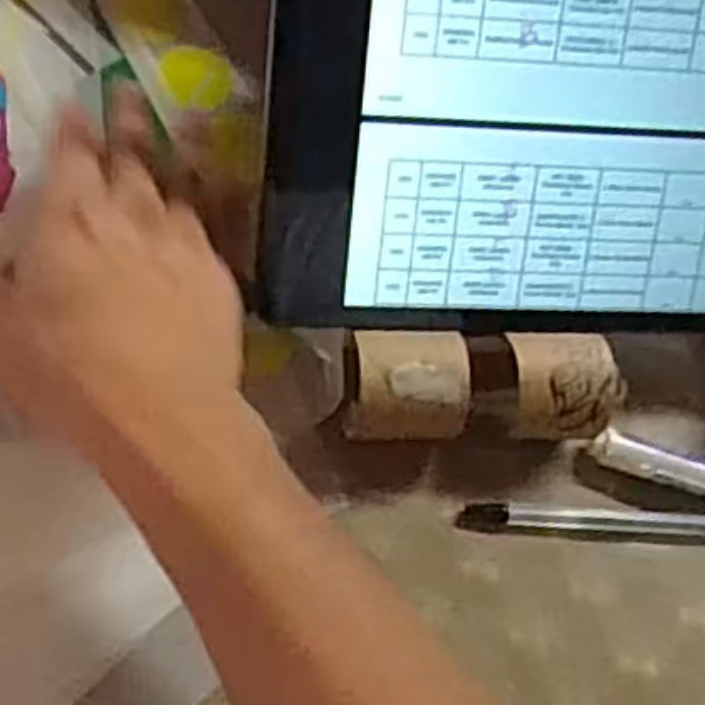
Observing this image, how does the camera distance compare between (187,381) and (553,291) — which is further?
(553,291)

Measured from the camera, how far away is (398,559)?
1.367 ft

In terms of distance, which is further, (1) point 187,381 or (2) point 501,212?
(2) point 501,212

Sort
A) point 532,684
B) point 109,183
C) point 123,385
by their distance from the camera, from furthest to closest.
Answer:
point 532,684 > point 109,183 > point 123,385

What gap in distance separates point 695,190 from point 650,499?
0.413 feet

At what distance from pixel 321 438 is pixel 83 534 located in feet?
0.328

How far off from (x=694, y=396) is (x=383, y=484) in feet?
0.492

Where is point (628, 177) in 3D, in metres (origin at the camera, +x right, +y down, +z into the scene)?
(0.104, -0.066, 0.409)

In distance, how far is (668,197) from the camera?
415 mm

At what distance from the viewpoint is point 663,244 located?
1.385 feet

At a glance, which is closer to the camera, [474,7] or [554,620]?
[474,7]

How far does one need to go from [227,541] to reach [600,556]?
0.632ft

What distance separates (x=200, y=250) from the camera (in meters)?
0.370

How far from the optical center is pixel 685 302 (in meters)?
0.432

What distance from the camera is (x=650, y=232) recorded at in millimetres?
419

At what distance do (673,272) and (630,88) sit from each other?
7.6 centimetres

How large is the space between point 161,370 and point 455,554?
0.158 metres

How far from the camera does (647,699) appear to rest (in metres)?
0.417

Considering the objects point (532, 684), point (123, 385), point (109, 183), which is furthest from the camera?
point (532, 684)

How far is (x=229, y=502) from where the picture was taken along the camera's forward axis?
0.307 meters

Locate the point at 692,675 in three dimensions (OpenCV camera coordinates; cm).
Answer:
(13.2, 12.7, 42.3)

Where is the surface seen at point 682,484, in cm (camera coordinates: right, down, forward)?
(13.5, 5.4, 44.4)

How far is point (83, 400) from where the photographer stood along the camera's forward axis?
31.7cm
